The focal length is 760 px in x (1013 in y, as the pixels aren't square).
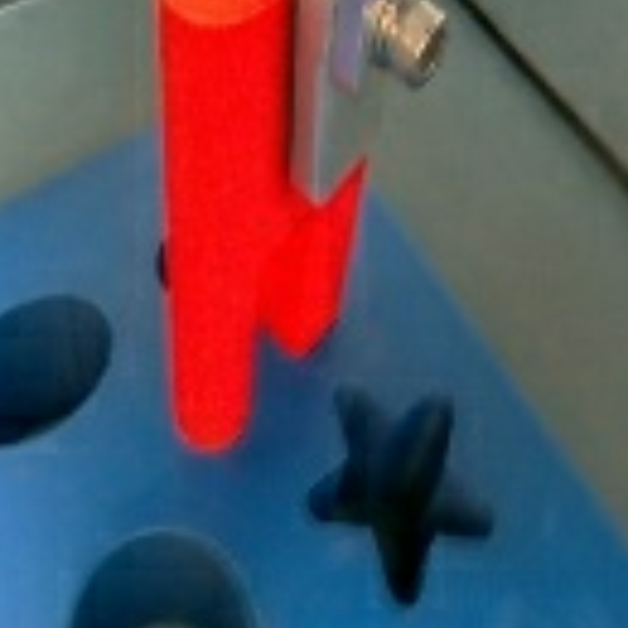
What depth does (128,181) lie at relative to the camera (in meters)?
0.225

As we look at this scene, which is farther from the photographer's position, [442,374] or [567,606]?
[442,374]

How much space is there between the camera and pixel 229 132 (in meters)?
0.125

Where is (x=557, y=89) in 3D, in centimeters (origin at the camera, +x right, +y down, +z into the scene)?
(10.6, -7.4, 33.7)

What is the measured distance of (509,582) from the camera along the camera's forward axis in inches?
7.35

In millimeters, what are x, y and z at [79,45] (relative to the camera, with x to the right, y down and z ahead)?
(-103, -89, 320)

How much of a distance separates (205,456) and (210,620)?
0.131 ft

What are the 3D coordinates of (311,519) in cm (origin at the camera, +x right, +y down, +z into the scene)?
(-0.1, 3.8, 18.8)

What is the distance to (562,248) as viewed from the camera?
12.01 inches

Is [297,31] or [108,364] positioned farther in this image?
[108,364]

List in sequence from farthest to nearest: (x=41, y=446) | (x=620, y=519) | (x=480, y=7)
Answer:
1. (x=480, y=7)
2. (x=620, y=519)
3. (x=41, y=446)

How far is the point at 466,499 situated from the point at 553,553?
2.2 cm

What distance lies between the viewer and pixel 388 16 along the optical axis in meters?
0.114

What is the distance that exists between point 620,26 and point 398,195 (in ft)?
0.358

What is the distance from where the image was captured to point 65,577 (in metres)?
0.170

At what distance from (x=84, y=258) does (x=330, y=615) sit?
0.327 feet

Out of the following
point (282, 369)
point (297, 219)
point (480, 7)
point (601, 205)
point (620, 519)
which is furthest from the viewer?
point (480, 7)

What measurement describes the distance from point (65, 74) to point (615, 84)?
0.761 ft

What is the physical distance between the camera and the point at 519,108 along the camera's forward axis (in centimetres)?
33.9

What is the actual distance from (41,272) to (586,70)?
240 mm

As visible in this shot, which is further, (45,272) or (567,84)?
(567,84)

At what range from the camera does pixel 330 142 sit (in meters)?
0.134

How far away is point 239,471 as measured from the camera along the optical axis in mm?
188
